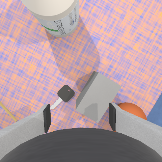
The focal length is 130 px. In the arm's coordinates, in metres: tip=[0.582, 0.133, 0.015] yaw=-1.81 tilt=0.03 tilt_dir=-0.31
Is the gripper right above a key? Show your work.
Key: at (64, 95)
Spot straight below the gripper: (79, 105)
Error right in the picture ~ -0.026 m
Error up in the picture ~ 0.003 m
Picture right, in the arm's axes = (cos(yaw), sin(yaw)) = (cos(-1.81), sin(-1.81)) = (-0.237, -0.972)
Picture up, in the arm's axes = (-sin(yaw), cos(yaw)) = (0.972, -0.237)
Move = error right * picture right + error up * picture up = -0.026 * (-0.237, -0.972) + 0.003 * (0.972, -0.237) = (0.009, 0.025) m
Target = tip + move = (0.582, 0.133) + (0.009, 0.025) = (0.591, 0.158) m
Distance to move = sqrt(0.009**2 + 0.025**2) = 0.027 m
Lined up (within 0.02 m)? 0.027 >= 0.02, so no
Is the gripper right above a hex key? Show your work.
Hex key: at (4, 108)
Spot straight below the gripper: (79, 105)
Error right in the picture ~ -0.132 m
Error up in the picture ~ -0.017 m
Picture right, in the arm's axes = (cos(yaw), sin(yaw)) = (cos(-1.81), sin(-1.81)) = (-0.237, -0.972)
Picture up, in the arm's axes = (-sin(yaw), cos(yaw)) = (0.972, -0.237)
Move = error right * picture right + error up * picture up = -0.132 * (-0.237, -0.972) + (-0.017) * (0.972, -0.237) = (0.015, 0.132) m
Target = tip + move = (0.582, 0.133) + (0.015, 0.132) = (0.597, 0.265) m
Distance to move = sqrt(0.015**2 + 0.132**2) = 0.133 m
Lined up (within 0.02 m)? 0.133 >= 0.02, so no
